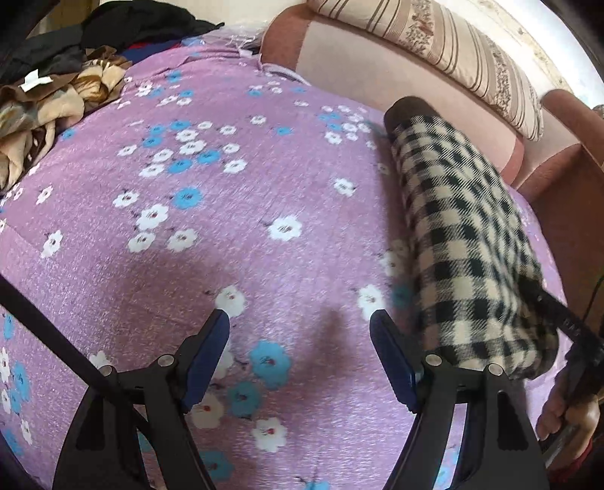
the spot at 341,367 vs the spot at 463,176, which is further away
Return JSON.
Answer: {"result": "spot at 463,176"}
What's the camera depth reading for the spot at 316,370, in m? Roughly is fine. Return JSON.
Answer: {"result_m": 0.12}
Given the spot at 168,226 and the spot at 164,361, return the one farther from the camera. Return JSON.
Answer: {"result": "spot at 168,226"}
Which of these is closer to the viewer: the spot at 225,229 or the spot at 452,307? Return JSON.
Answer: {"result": "spot at 452,307"}
